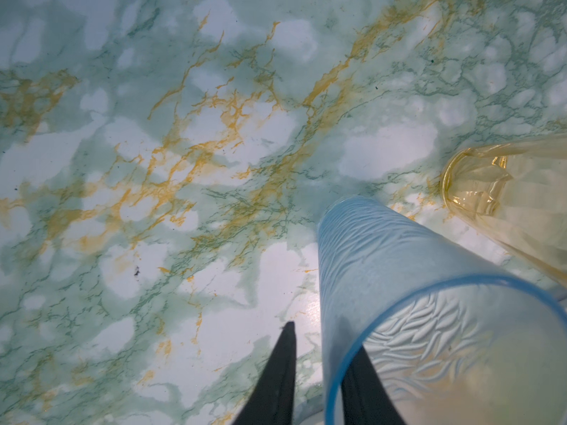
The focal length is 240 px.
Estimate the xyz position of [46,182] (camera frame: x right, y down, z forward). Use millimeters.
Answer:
(-175, -22, 205)

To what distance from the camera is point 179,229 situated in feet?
0.687

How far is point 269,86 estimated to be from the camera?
178 mm

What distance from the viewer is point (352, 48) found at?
6.59 inches

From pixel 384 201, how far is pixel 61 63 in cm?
25.6

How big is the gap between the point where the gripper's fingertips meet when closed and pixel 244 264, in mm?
127

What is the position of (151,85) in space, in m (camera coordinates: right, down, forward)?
(-0.094, -0.087, 0.183)

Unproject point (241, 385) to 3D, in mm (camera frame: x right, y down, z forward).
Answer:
(-37, 154, 246)

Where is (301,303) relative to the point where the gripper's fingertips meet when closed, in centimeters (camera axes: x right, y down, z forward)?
(0.5, 3.2, 12.6)

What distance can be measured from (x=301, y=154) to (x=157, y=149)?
0.361 feet

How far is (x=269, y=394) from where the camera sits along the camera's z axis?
0.212ft

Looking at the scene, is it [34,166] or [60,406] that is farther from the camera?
[60,406]

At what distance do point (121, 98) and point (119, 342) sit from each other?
192 millimetres

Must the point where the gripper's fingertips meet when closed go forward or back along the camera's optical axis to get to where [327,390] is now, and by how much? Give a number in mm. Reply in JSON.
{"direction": "back", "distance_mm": 23}

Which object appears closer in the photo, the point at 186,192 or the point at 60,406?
the point at 186,192

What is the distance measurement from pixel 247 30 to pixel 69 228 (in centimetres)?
19.8

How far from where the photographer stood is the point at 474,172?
0.515ft

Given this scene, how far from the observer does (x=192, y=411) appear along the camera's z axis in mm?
255

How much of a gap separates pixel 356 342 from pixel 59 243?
246mm

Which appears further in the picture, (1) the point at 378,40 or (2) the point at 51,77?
(2) the point at 51,77

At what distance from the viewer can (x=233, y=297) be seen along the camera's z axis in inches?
8.78

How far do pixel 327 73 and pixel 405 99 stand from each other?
65mm

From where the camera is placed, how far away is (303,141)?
186 mm

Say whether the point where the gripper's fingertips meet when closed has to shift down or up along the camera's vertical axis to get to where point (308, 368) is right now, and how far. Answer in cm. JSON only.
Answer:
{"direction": "down", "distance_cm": 9.6}

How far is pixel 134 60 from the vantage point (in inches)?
7.06
